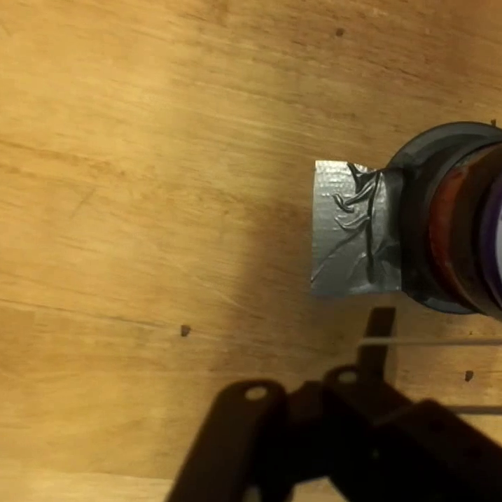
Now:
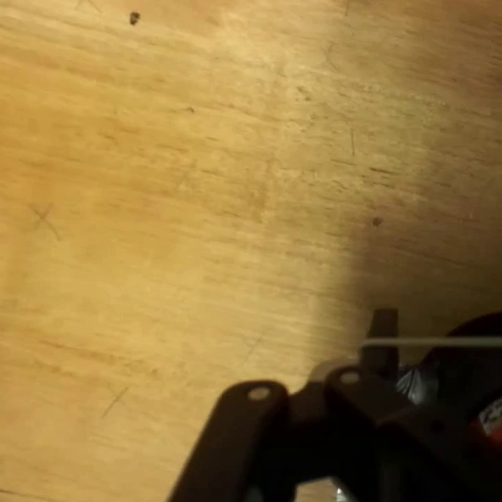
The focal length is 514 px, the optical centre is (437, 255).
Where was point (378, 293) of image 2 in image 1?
[343, 101]
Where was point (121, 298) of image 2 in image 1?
[83, 98]
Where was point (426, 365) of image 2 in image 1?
[391, 169]
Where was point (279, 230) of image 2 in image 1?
[244, 36]
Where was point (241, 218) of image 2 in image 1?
[206, 21]
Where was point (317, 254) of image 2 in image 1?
[283, 61]
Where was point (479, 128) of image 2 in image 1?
out of view
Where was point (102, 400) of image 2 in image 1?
[69, 202]
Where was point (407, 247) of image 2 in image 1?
[369, 58]
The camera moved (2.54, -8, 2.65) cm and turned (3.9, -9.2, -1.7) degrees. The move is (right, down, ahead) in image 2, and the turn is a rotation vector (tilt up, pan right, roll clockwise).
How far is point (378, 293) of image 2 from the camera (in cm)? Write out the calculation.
Match in image 1: (343, 101)
Lens distortion: small
Without the rotation = (343, 101) rotated by (-3.9, 9.2, 1.7) degrees = (431, 139)
Parallax in y = 139 − 293 = -154 px
Pixels from centre = 139 − 255 = -116 px
Depth = (focal length × move down − pixels from centre × move ahead) ÷ parallax = (514 × (-8) − (-116) × 2.65) ÷ (-154) = (-4112 − (-307.4)) ÷ (-154) = -3804.6 ÷ (-154) = 24.7 cm
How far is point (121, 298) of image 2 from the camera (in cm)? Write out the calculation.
Match in image 1: (83, 98)
Lens distortion: small
Without the rotation = (83, 98) rotated by (-3.9, 9.2, 1.7) degrees = (202, 139)
Parallax in y = 139 − 298 = -159 px
Pixels from centre = 139 − 255 = -116 px
Depth = (focal length × move down − pixels from centre × move ahead) ÷ parallax = (514 × (-8) − (-116) × 2.65) ÷ (-159) = (-4112 − (-307.4)) ÷ (-159) = -3804.6 ÷ (-159) = 23.9 cm
